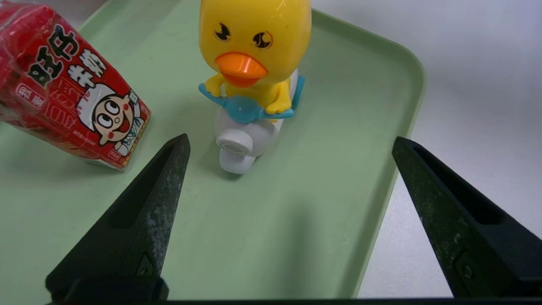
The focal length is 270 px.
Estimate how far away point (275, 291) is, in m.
0.165
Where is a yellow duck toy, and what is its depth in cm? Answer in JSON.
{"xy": [254, 63], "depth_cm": 11.4}
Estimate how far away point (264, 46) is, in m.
0.109
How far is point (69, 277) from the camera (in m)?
0.061
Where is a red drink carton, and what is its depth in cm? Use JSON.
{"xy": [72, 89], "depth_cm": 13.8}
